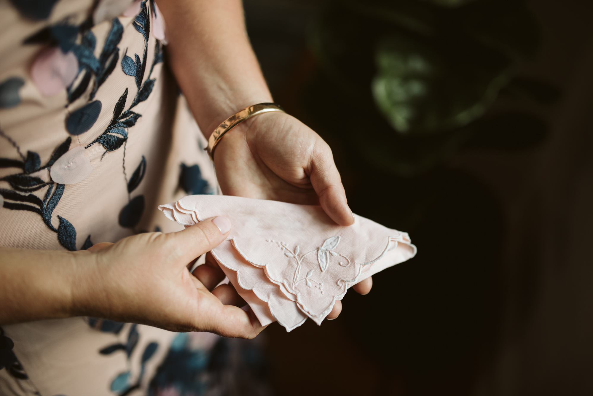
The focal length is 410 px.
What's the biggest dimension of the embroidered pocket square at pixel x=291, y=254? 17.6 centimeters.
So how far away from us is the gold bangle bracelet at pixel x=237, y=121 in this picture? 30.4 centimeters.
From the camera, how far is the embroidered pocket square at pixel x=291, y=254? 28.2 centimeters.
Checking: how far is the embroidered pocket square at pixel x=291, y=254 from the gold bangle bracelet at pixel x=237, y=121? 10.6 centimeters.
